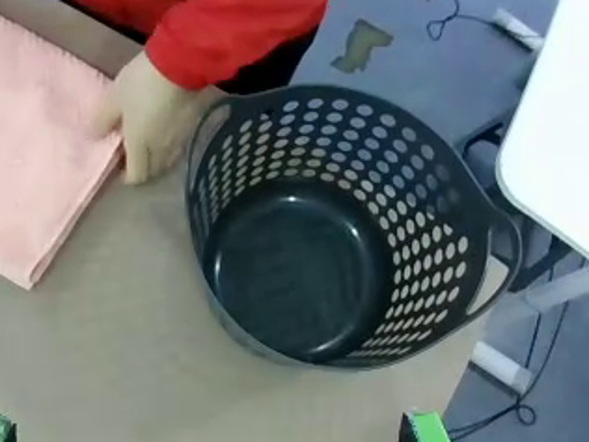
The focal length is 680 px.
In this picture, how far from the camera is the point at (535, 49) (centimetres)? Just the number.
205.7
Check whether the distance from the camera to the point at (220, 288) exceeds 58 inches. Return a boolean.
False
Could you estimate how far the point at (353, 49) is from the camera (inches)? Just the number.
76.9
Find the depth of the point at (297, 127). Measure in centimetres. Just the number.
61.9
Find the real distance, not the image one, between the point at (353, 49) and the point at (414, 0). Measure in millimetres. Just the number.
307
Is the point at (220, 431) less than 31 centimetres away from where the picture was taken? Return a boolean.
False
